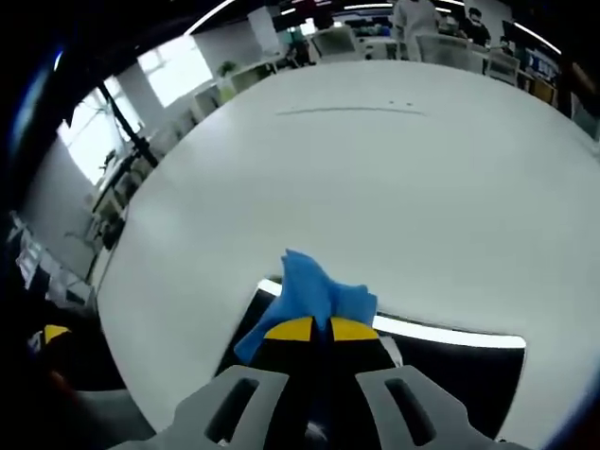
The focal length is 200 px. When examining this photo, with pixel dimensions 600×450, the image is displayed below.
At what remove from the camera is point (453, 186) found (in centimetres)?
15.8

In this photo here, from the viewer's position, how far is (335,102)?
349 millimetres

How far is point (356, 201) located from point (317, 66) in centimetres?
87.0

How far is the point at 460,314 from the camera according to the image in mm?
98

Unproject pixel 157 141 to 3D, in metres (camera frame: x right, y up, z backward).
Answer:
(-3.133, 1.834, -3.266)

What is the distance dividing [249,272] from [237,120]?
45.1cm

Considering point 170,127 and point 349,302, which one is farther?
point 170,127

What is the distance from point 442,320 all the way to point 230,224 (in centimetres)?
22.7

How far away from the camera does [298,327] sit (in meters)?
0.09

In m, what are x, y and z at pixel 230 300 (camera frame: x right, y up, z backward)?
(-0.064, -0.068, -0.166)

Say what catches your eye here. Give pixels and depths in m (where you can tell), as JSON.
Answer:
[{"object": "cloth", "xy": [305, 286], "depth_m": 0.118}, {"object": "mirror", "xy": [453, 362]}]

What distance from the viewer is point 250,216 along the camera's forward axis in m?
0.22

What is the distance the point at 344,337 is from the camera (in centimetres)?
8.1

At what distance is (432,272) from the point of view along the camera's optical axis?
0.407 ft

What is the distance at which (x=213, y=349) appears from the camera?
0.462 feet

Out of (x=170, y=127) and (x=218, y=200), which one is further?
(x=170, y=127)

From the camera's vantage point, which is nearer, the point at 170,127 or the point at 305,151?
the point at 305,151

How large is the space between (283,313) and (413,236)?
0.12 m
